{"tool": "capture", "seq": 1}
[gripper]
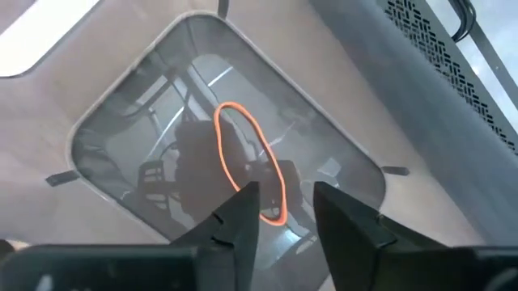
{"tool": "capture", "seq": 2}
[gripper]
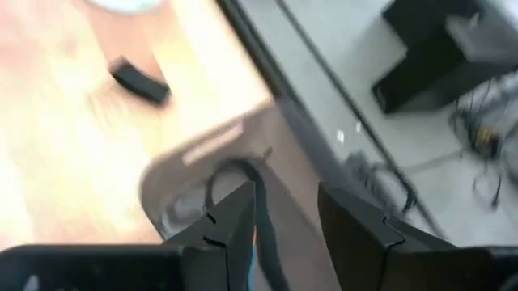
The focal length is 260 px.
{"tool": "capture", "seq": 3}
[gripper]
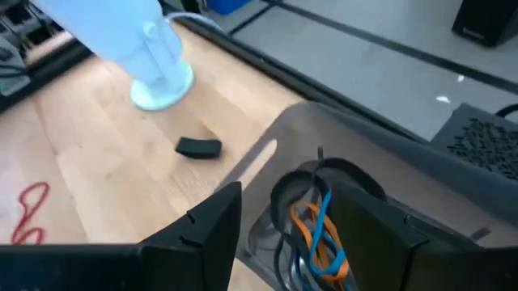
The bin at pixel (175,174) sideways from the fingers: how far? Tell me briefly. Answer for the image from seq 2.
Looks like 7.3 cm left.
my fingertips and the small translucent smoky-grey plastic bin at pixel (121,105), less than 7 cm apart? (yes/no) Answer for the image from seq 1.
no
